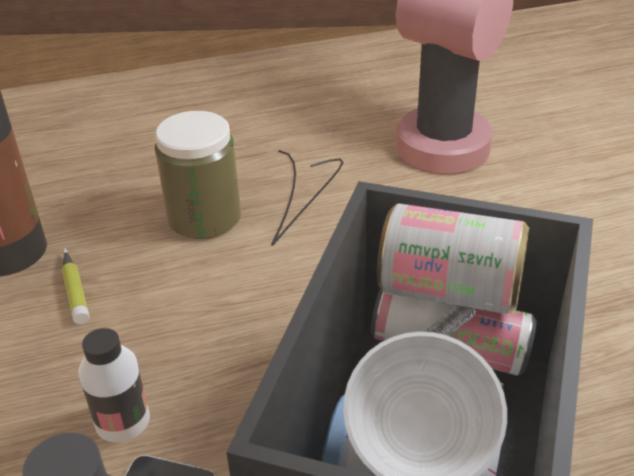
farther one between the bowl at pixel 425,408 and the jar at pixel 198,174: jar
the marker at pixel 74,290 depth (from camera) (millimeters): 838
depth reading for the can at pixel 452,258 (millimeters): 614
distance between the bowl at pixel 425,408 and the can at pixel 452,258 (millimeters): 115
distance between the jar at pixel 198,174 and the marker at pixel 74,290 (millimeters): 178
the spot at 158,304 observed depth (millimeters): 842
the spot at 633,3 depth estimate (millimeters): 1409
